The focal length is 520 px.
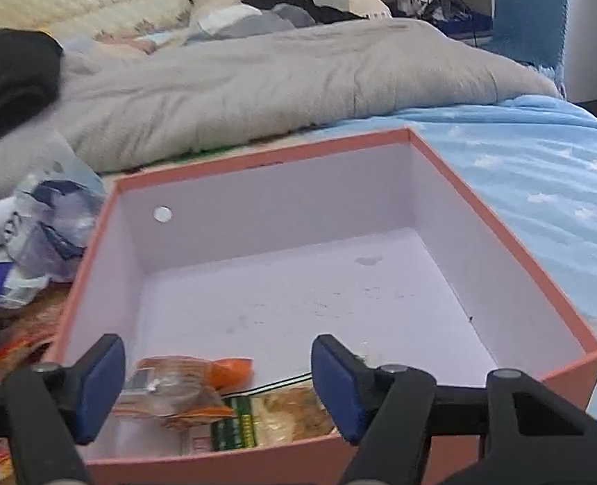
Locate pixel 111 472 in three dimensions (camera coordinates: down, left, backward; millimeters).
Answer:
(109, 83, -211)

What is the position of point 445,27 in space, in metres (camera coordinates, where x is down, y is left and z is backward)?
(-0.773, -0.561, -1.722)

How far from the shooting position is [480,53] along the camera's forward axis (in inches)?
35.02

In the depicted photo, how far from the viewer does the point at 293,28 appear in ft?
4.108

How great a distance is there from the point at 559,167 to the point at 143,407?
600mm

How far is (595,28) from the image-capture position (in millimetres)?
1845

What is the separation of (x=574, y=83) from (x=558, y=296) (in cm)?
214.1

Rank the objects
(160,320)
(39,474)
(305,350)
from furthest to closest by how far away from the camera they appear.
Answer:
(160,320) → (305,350) → (39,474)

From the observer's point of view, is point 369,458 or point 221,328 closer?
point 369,458

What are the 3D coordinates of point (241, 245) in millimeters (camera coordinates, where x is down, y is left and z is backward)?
(3, 61, -549)

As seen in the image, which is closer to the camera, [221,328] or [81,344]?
[81,344]

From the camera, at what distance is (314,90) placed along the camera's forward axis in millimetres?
808

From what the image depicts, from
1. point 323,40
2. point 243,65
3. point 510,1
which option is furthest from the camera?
point 510,1

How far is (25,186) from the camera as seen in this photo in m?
0.693

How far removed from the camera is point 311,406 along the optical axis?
1.199 ft

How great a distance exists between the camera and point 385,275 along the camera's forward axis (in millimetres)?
504

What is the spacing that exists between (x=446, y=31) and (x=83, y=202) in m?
1.610

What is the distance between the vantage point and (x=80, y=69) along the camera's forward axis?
0.959m

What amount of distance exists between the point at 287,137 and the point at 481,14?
1.379m

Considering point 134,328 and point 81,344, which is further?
point 134,328

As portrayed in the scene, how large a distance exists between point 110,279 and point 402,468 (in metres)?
0.399

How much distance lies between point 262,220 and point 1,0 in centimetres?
178.9

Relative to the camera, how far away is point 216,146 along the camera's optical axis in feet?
2.606
